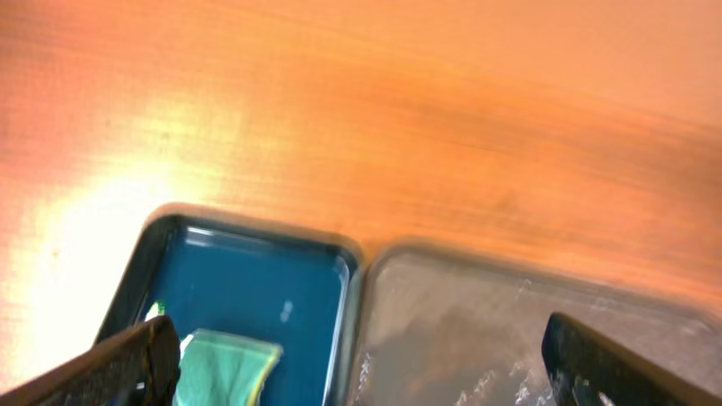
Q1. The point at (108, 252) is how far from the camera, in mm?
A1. 320 mm

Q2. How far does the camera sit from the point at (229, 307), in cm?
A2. 31.6 cm

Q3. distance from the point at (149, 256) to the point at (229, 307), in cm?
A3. 8.2 cm

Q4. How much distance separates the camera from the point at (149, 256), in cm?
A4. 31.5 cm

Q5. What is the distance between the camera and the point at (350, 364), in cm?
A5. 31.3 cm

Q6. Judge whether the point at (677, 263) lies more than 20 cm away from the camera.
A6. Yes

